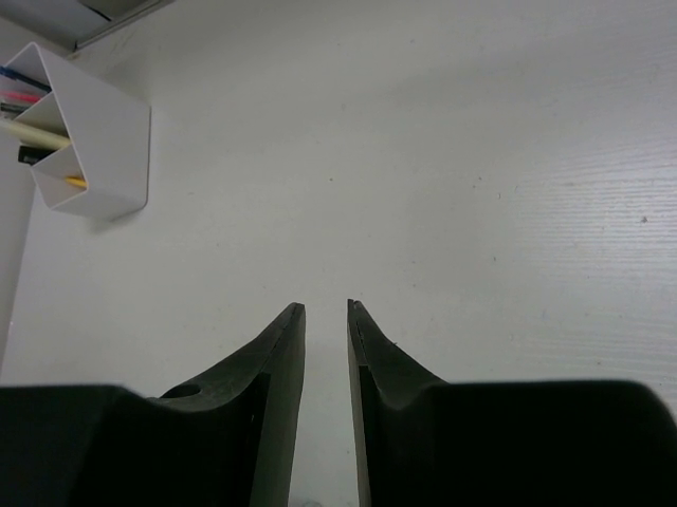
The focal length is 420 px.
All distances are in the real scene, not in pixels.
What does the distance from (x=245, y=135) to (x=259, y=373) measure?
1.274 feet

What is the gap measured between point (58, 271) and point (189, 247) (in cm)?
28.4

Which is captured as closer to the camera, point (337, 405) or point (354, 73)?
point (337, 405)

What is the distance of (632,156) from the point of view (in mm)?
250

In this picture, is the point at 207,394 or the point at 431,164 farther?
the point at 431,164

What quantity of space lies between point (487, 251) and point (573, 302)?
0.062 meters

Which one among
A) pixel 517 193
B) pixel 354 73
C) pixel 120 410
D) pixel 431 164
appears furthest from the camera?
pixel 354 73

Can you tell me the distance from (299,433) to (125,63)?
56.1 cm

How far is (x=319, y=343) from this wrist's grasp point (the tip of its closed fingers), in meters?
0.203

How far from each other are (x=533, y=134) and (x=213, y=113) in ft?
1.118

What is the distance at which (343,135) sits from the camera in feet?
1.204

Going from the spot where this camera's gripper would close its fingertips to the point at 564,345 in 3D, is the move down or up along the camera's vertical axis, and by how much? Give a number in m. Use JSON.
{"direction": "down", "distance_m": 0.035}

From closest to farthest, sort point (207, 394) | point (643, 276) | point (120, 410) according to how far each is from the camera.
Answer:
point (120, 410)
point (207, 394)
point (643, 276)

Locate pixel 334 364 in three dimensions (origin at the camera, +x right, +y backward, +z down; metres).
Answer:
(-0.005, -0.334, 0.087)

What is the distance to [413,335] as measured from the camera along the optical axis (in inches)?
12.00

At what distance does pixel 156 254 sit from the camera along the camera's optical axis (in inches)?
18.92

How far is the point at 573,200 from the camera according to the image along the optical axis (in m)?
0.263

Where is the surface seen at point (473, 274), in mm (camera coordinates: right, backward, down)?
(92, -289, 12)

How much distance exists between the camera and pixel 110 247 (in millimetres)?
533

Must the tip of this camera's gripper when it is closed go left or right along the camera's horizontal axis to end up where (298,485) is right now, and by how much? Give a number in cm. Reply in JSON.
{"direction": "left", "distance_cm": 2.8}

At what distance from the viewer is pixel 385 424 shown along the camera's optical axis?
0.166 ft

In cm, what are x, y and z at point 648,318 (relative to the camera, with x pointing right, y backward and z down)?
(17.4, -23.4, 3.5)

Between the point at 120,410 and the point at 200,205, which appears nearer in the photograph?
the point at 120,410

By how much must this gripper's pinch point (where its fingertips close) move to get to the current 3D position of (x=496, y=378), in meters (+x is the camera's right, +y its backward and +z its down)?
(0.107, -0.121, 0.060)

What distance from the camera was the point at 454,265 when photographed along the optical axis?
0.974 feet

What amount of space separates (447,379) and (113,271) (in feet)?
1.419

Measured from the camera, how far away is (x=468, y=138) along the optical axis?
30.7 centimetres
